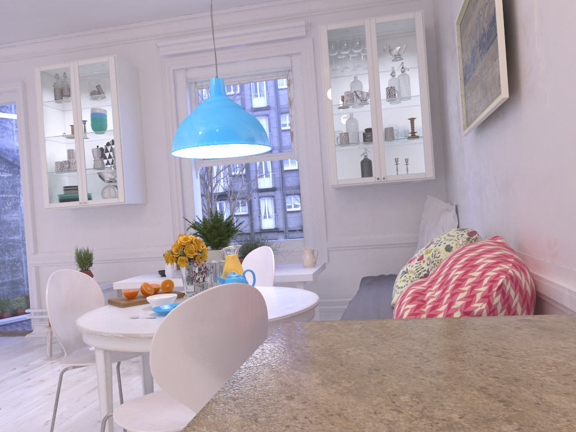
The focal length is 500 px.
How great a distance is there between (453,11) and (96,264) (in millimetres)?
3827

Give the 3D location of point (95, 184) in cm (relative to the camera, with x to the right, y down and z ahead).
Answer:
(-171, -28, 443)

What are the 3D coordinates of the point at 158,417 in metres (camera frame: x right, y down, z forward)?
(-0.40, 0.63, 1.55)

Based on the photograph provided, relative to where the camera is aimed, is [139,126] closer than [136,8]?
No

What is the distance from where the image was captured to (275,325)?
2014 mm

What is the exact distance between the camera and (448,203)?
394 cm

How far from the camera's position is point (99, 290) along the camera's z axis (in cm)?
264

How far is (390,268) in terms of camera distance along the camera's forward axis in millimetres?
4327

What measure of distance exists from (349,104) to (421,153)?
0.68 metres

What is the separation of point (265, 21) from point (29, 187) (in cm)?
282

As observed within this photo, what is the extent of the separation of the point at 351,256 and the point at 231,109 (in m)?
2.16

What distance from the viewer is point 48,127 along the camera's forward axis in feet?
14.8

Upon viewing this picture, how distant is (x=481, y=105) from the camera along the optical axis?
2.19 m

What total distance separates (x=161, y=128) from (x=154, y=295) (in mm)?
2433

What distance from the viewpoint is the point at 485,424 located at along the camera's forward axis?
0.43 meters

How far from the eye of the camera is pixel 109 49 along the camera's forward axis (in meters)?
4.82

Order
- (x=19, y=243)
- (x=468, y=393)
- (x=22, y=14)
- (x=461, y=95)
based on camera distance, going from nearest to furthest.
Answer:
(x=468, y=393), (x=461, y=95), (x=22, y=14), (x=19, y=243)

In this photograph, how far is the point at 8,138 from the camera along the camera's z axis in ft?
19.1

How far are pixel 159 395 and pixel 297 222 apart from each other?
20.3ft

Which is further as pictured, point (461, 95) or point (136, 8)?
point (136, 8)

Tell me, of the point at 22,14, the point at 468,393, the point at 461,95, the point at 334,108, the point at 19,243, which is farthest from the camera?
the point at 19,243

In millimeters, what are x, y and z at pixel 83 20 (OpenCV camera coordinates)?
(-1862, -1780, 4543)

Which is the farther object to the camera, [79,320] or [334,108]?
[334,108]
